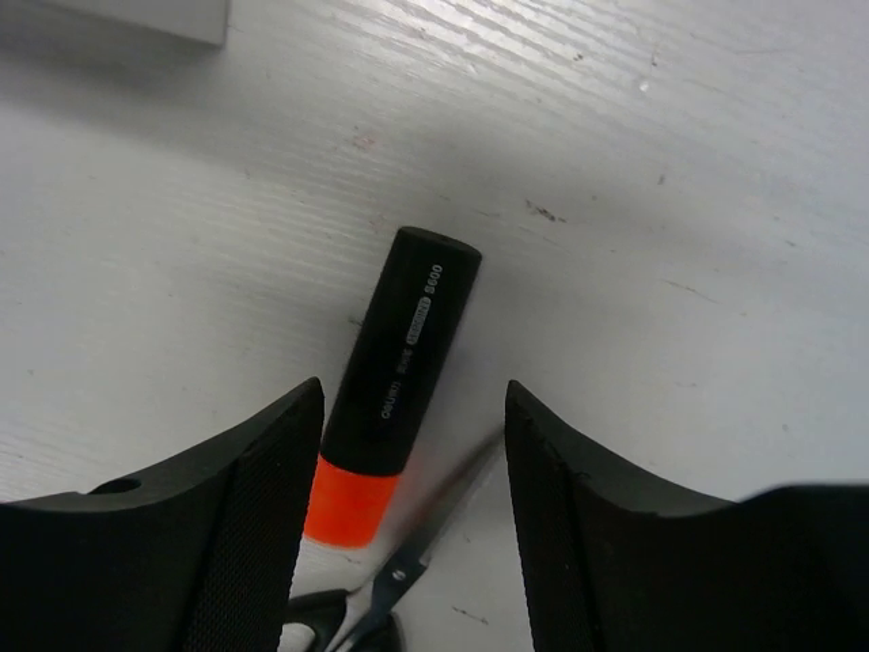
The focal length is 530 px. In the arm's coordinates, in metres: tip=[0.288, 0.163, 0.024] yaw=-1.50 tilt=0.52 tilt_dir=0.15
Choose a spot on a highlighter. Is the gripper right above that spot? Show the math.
Highlighter: pixel (401, 367)
Spot straight below the gripper: (412, 393)
Gap right in the image ≈ -0.002 m
Gap up in the image ≈ 0.009 m
Image right, in the arm's axes = (cos(yaw), sin(yaw)) = (cos(-1.50), sin(-1.50)) = (0.071, -0.997)
Image up, in the arm's axes = (-sin(yaw), cos(yaw)) = (0.997, 0.071)
Move = gap right * image right + gap up * image up = -0.002 * (0.071, -0.997) + 0.009 * (0.997, 0.071) = (0.009, 0.003) m
New position = tip + move = (0.288, 0.163) + (0.009, 0.003) = (0.297, 0.166) m
Distance to move = sqrt(0.009^2 + 0.003^2) = 0.009 m
Lined up (within 0.02 m)? 0.009 < 0.02, so yes
